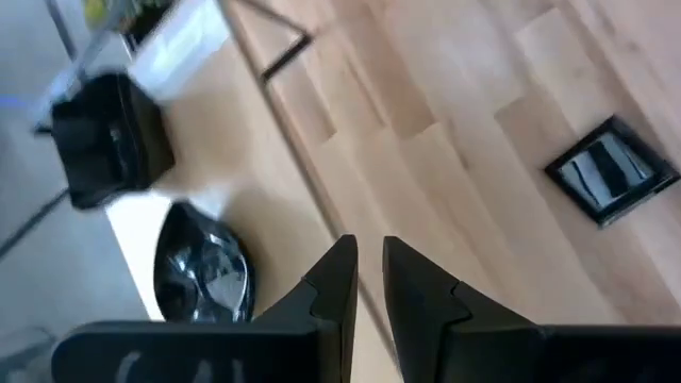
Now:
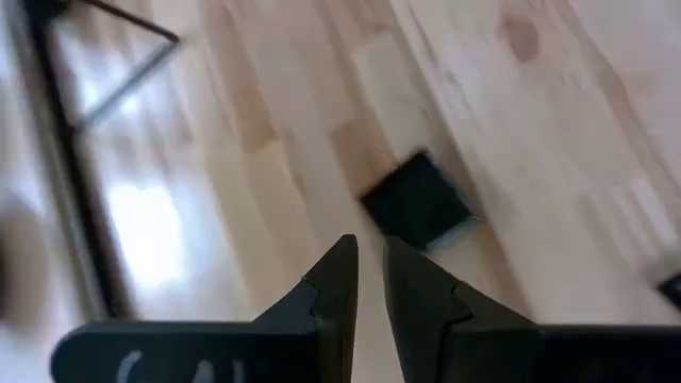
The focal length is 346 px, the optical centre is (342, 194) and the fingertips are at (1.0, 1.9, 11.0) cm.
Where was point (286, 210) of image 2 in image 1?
[452, 189]
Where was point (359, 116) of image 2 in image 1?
[528, 93]
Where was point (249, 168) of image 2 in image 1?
[405, 154]
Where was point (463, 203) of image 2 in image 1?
[655, 167]
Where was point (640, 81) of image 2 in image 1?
out of view
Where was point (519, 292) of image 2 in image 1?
out of view
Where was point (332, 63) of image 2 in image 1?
[493, 42]
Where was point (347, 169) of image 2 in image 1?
[518, 145]
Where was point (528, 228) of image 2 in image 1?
out of view
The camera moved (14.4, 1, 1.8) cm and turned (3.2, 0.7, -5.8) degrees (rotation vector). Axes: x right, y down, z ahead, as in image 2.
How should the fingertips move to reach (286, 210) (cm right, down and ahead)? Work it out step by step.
Match in image 1: (452, 189)
Lens distortion: small
With the camera's turn undone = (452, 189) rotated by (-3.2, -0.7, 5.8) degrees = (447, 219)
Parallax in x = 447 - 286 = 161 px
Pixels from centre = 447 - 342 = 105 px
Depth = (focal length × move right - pixels from centre × move ahead) / parallax = (346 × 14.4 - 105 × 1.8) / 161 = (4982.4 - 189) / 161 = 4793.4 / 161 = 29.8 cm
Right of the camera = (x - centre x) × depth / focal length = (286 - 342) × 29.8 / 346 = -4.8 cm
Down from the camera = (y - centre y) × depth / focal length = (210 - 194) × 29.8 / 346 = 1.4 cm
Offset = (right, down, depth) - fingertips = (-4.8, 1.4, 29.8) - (1.0, 1.9, 11.0) = (-5.8, -0.5, 18.8) cm
Between the fingers? no
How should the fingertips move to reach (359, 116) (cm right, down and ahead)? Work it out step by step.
Match in image 1: (528, 93)
Lens distortion: small
With the camera's turn undone = (528, 93) rotated by (-3.2, -0.7, 5.8) degrees = (528, 133)
Parallax in x = 528 - 359 = 169 px
Pixels from centre = 528 - 342 = 186 px
Depth = (focal length × move right - pixels from centre × move ahead) / parallax = (346 × 14.4 - 186 × 1.8) / 169 = (4982.4 - 334.8) / 169 = 4647.6 / 169 = 27.5 cm
Right of the camera = (x - centre x) × depth / focal length = (359 - 342) × 27.5 / 346 = 1.4 cm
Down from the camera = (y - centre y) × depth / focal length = (116 - 194) × 27.5 / 346 = -6.2 cm
Offset = (right, down, depth) - fingertips = (1.4, -6.2, 27.5) - (1.0, 1.9, 11.0) = (0.4, -8.1, 16.5) cm
Between the fingers? no
